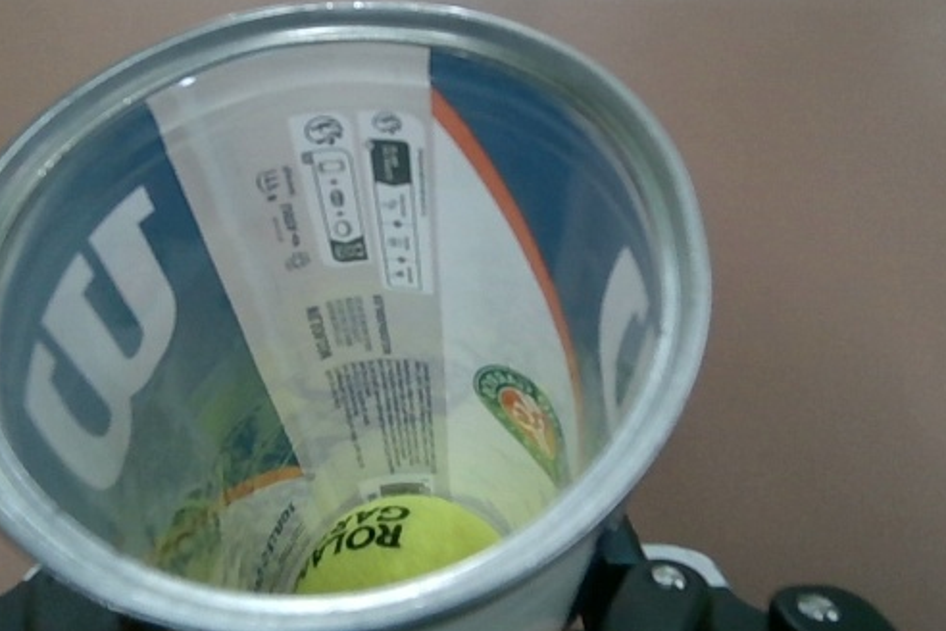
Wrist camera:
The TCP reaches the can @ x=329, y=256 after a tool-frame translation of 11 millimeters left, 59 millimeters up and 7 millimeters back.
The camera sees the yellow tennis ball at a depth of 170 millimeters.
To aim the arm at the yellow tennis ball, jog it 1 millimeter right and 7 millimeters down.
